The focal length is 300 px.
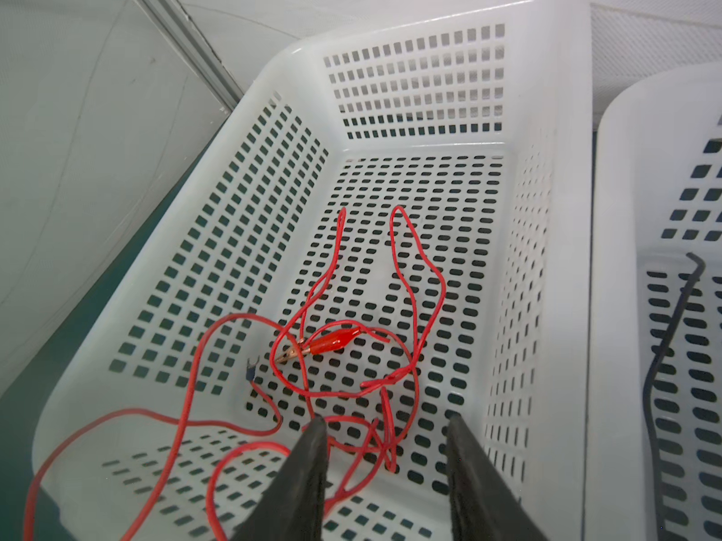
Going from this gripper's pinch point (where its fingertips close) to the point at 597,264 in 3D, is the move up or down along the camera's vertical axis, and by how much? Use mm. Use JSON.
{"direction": "up", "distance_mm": 50}

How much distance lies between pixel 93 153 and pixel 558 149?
53.6cm

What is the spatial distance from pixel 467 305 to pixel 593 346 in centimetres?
12.3

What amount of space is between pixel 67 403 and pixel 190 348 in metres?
0.07

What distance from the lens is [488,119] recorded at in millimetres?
260

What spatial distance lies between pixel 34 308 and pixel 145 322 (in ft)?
1.11

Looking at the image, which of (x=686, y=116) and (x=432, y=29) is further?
(x=432, y=29)

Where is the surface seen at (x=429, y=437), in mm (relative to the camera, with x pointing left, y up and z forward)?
(-45, -99, 193)

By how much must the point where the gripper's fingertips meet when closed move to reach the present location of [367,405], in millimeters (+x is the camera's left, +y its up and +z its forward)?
(1, -42, 124)

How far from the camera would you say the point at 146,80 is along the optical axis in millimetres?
445

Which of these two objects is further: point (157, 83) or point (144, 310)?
point (157, 83)

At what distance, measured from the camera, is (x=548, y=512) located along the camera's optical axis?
0.09 m

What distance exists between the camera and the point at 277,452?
0.714ft

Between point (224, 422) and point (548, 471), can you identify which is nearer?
point (548, 471)

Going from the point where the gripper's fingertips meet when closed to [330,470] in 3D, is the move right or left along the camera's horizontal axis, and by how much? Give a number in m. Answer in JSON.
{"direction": "left", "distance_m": 0.025}

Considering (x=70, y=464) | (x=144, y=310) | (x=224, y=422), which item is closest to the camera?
(x=70, y=464)

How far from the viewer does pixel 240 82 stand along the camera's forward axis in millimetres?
505

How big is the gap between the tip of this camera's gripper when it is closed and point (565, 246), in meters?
0.10

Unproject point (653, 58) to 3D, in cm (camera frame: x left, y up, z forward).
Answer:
(-21.3, 14.5, 20.0)

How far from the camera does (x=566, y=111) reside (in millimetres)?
143

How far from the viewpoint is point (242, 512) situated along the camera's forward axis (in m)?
0.15

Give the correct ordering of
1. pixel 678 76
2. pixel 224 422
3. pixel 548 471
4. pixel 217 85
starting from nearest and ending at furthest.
pixel 548 471 → pixel 678 76 → pixel 224 422 → pixel 217 85

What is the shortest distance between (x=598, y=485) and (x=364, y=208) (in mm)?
255

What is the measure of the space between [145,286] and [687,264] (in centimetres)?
35.3

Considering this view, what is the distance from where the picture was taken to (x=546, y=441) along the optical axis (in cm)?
9.3

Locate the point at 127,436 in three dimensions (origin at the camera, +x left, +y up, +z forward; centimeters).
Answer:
(13.9, -9.3, 19.7)

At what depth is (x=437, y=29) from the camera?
23.0 centimetres
